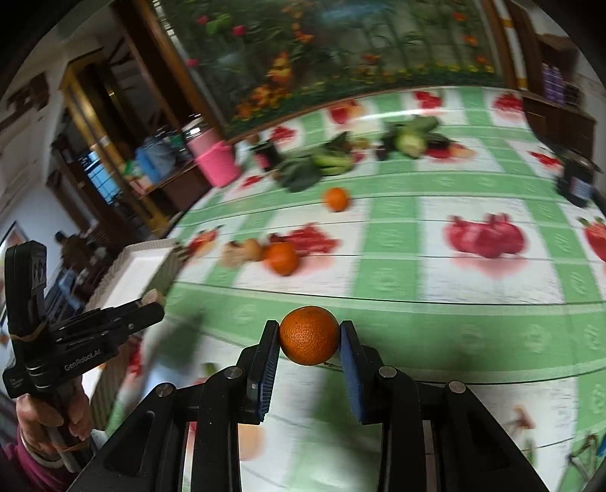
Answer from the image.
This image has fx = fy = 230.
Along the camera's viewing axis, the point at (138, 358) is 233 millimetres out.
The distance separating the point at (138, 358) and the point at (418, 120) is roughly 552 millimetres.
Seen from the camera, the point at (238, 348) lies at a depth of 193 millimetres.
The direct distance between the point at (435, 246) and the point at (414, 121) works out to 263 millimetres.
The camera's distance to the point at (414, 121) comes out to 301 millimetres.
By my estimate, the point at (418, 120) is 298 millimetres from the camera.
